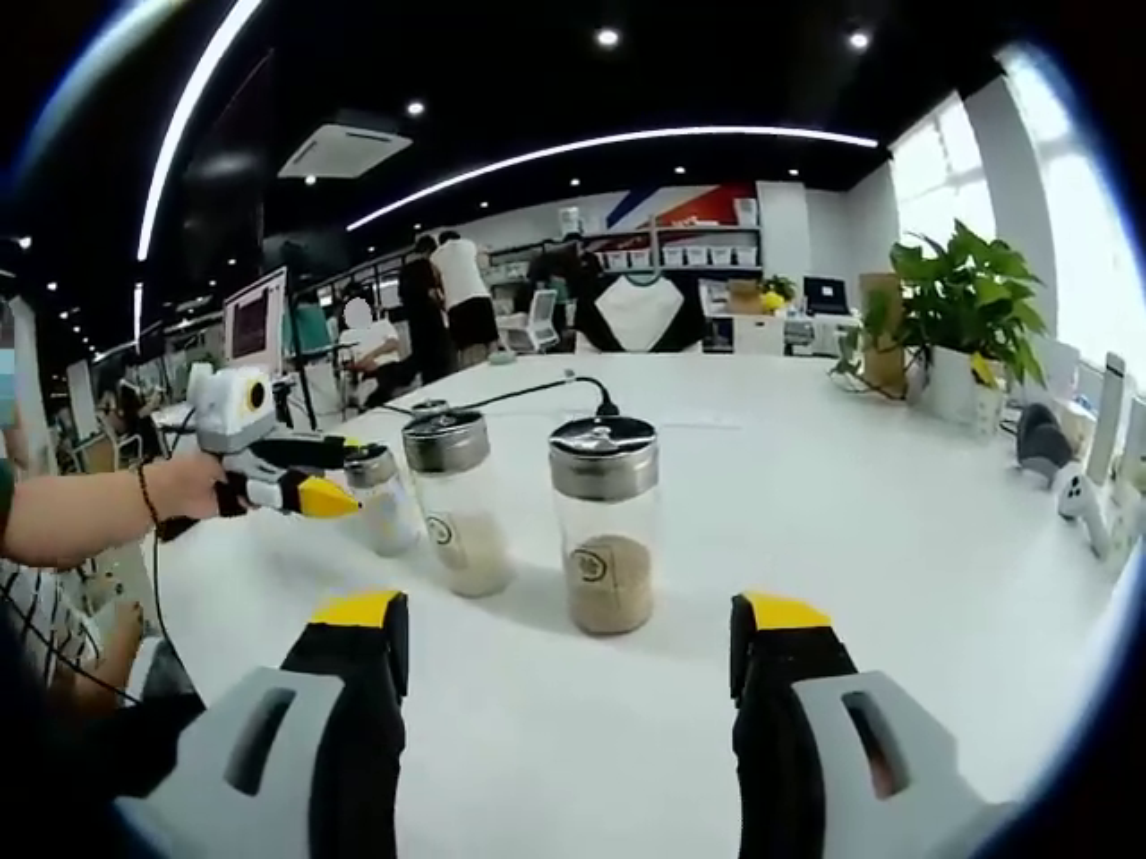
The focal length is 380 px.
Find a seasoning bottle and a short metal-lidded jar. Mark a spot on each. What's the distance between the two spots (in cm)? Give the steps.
Seasoning bottle: pixel (602, 457), depth ≈ 16.2 cm
Short metal-lidded jar: pixel (384, 523), depth ≈ 27.3 cm
Gap in the image plane ≈ 17.5 cm
Depth gap = 27.3 − 16.2 = 11.1 cm
Distance = √(gap in the image plane² + depth gap²) = √(17.5² + 11.1²) = 20.7 cm
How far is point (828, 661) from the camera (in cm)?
6.2
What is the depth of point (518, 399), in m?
0.721
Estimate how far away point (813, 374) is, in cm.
74.0
